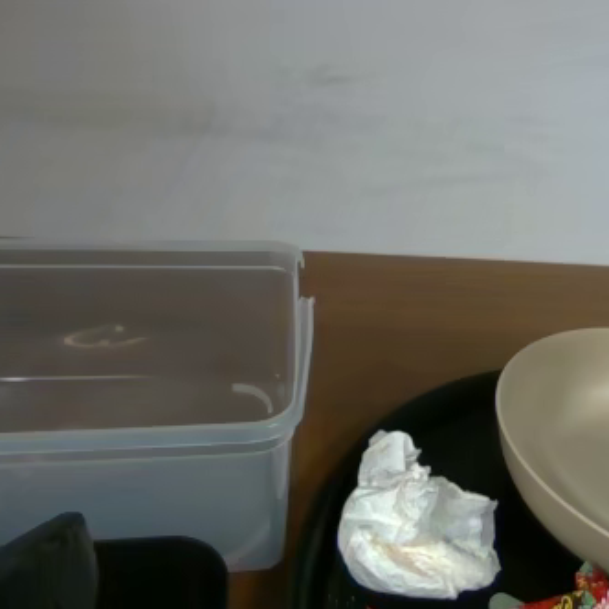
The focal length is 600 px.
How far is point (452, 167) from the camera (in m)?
0.591
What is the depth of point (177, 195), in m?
0.597
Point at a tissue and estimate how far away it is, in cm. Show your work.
Location: (417, 551)
Endpoints: (350, 497), (494, 550)
Size in pixels = √((494 − 350)² + (550 − 497)²) = 153 px
Real size ≈ 7.7 cm
Distance from the camera = focal length × real size ÷ size in pixels = 600 × 7.7 ÷ 153 = 30.2 cm
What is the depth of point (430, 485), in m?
0.296
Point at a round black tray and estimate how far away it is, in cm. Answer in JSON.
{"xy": [446, 419], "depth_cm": 38.7}
